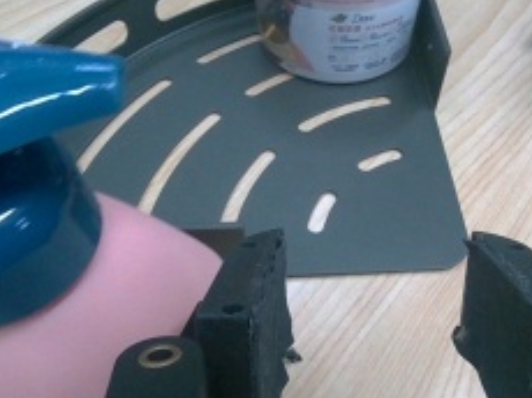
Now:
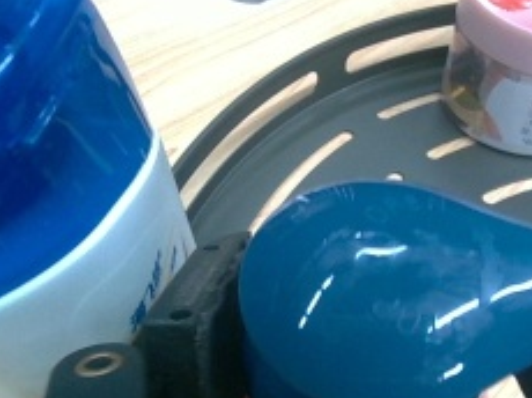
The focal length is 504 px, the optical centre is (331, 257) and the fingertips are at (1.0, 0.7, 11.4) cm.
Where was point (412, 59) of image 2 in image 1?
[228, 3]
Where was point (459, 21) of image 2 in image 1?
out of view
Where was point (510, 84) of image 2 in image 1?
[303, 11]
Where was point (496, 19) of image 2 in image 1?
out of view
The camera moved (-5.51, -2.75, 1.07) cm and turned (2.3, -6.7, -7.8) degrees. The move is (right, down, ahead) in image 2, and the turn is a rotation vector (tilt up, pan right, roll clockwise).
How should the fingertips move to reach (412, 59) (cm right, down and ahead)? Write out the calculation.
Match in image 1: (228, 3)
Lens distortion: small
Corrected for the turn = (228, 3) rotated by (-2.3, 6.7, 7.8) degrees = (322, 24)
Shift in x = 322 - 412 = -90 px
Pixels from centre = 322 - 331 = -9 px
Depth = (focal length · move right - pixels from centre · move ahead) / shift = (504 · (-5.51) - (-9) · 1.07) / (-90) = (-2777.04 - (-9.63)) / (-90) = -2767.41 / (-90) = 30.7 cm
Right of the camera = (x - centre x) · depth / focal length = (412 - 331) · 30.7 / 504 = 4.9 cm
Down from the camera = (y - centre y) · depth / focal length = (59 - 257) · 30.7 / 504 = -12.1 cm
From the fingertips = (right, down, depth) - fingertips = (4.9, -12.1, 30.7) - (1.0, 0.7, 11.4) = (3.9, -12.8, 19.3) cm
Between the fingers? no
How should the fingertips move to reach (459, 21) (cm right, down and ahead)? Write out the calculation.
Match in image 1: out of view, so can't triangulate
Depth by eye ≈ 25.2 cm
Right of the camera = (x - centre x) · depth / focal length = (459 - 331) · 25.2 / 504 = 6.4 cm
Down from the camera = (y - centre y) · depth / focal length = (21 - 257) · 25.2 / 504 = -11.8 cm
From the fingertips = (right, down, depth) - fingertips = (6.4, -11.8, 25.2) - (1.0, 0.7, 11.4) = (5.4, -12.5, 13.8) cm
Between the fingers? no
